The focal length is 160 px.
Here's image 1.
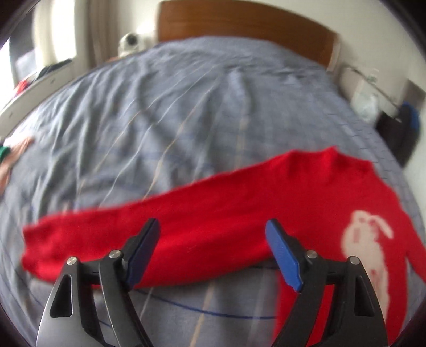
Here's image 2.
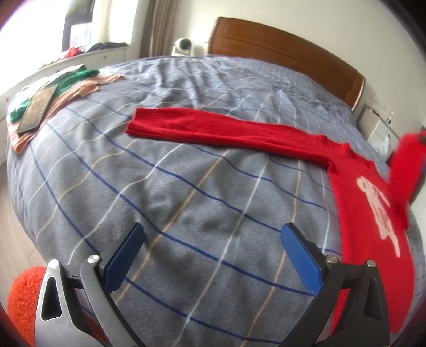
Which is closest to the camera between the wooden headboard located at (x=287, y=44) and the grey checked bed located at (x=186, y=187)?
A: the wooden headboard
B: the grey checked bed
B: the grey checked bed
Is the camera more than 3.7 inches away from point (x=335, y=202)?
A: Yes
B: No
A: Yes
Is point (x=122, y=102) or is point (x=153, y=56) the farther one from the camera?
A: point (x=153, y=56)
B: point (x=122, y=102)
A: point (x=153, y=56)
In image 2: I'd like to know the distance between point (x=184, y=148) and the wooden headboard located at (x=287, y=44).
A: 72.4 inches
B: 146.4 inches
A: 72.4 inches
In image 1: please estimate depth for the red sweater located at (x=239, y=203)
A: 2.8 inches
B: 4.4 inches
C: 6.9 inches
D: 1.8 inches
C: 6.9 inches
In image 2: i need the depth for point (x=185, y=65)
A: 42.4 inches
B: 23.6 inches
B: 23.6 inches
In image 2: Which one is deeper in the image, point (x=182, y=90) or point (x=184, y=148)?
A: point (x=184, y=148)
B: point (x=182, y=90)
B: point (x=182, y=90)
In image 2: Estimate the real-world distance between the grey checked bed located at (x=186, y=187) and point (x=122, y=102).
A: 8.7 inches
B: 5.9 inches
A: 8.7 inches
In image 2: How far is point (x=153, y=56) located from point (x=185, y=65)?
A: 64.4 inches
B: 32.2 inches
A: 64.4 inches
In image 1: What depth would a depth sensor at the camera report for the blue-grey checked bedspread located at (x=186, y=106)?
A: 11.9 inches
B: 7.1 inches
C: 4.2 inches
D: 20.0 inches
A: 11.9 inches
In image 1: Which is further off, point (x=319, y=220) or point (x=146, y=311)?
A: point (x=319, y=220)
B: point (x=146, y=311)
A: point (x=319, y=220)
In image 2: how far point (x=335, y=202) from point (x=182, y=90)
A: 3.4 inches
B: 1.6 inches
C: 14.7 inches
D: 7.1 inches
C: 14.7 inches
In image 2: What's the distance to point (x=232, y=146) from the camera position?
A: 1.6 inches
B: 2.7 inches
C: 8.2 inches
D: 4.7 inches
C: 8.2 inches
